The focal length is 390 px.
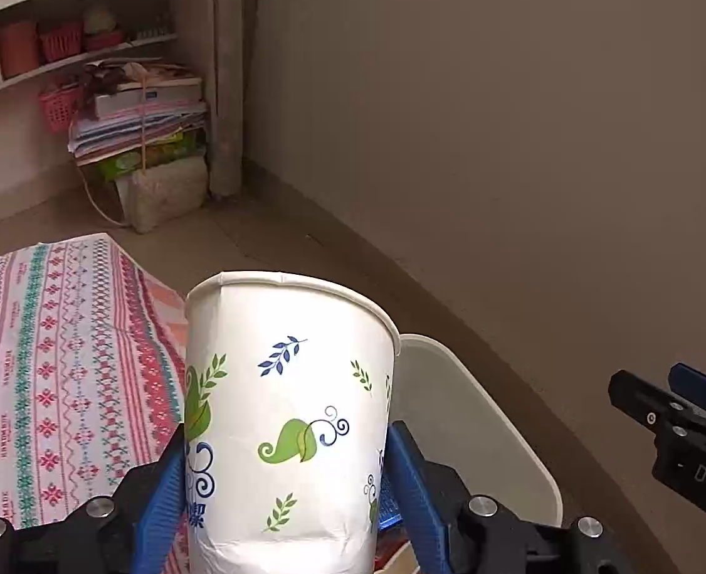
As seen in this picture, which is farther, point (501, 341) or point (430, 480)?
point (501, 341)

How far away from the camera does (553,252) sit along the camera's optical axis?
46.9 cm

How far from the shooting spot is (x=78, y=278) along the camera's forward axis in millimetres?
340

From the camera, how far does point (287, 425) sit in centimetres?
8.5

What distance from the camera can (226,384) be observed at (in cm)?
8.8

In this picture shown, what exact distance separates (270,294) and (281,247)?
30.40 inches

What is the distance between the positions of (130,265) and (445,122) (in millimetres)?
483

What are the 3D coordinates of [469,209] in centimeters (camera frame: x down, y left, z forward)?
(-11.9, -17.8, 55.8)

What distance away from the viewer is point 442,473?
8.9cm

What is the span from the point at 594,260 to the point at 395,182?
35.4cm

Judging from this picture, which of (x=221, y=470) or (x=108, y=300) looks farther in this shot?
(x=108, y=300)

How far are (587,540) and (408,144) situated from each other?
2.015 ft

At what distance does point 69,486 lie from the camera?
18.8 cm

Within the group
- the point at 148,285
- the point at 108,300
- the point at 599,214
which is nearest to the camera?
the point at 108,300

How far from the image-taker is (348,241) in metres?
0.80

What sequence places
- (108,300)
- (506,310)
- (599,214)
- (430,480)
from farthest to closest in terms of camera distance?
(506,310), (599,214), (108,300), (430,480)

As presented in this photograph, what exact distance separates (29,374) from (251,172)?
32.72 inches

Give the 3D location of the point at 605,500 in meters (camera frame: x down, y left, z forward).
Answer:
(0.315, -0.426, 0.452)

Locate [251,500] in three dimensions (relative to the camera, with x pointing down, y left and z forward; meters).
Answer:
(0.048, 0.022, 0.075)

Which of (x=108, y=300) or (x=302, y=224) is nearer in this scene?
(x=108, y=300)

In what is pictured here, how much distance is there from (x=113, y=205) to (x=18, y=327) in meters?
0.68

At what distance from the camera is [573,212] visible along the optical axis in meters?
0.43

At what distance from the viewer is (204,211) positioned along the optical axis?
922mm
